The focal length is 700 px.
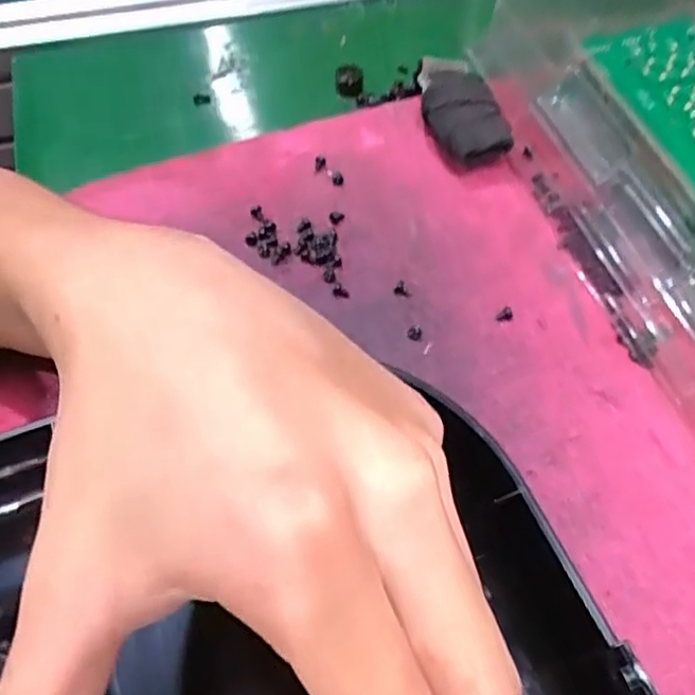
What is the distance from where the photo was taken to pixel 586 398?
0.850ft

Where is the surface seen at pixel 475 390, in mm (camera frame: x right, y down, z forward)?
(48, 16, 260)

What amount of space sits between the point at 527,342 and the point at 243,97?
20.4 centimetres

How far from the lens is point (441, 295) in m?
0.28

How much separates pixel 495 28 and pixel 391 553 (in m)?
0.28

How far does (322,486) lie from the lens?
0.381ft

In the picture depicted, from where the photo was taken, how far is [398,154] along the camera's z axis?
1.038 ft

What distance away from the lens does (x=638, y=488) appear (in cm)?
24.0

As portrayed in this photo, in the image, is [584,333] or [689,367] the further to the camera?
[584,333]

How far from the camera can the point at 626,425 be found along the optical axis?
25.3 centimetres

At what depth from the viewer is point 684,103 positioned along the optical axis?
285 mm

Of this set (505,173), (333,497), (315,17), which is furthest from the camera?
(315,17)

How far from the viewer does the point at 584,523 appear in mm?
233

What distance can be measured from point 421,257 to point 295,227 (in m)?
0.06

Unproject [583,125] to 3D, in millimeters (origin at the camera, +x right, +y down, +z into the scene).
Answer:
(96, -91, 285)

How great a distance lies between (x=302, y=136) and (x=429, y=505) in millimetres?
236

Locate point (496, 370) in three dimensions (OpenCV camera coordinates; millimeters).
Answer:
(57, 9, 264)

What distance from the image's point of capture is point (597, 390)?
26.0cm

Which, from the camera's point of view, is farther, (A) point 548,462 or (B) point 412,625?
(A) point 548,462

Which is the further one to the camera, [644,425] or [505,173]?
[505,173]

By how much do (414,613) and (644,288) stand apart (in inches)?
7.63

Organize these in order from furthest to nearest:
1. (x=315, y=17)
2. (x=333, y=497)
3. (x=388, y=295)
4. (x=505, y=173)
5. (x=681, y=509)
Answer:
(x=315, y=17), (x=505, y=173), (x=388, y=295), (x=681, y=509), (x=333, y=497)

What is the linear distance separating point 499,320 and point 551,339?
22 millimetres
